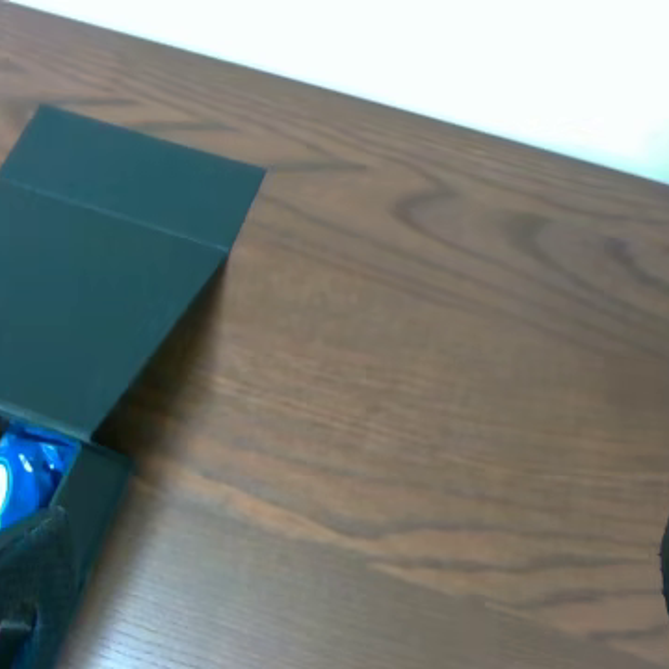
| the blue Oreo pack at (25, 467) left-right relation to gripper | left |
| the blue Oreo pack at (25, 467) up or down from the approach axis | down |
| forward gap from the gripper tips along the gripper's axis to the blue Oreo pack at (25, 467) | 0.193 m |
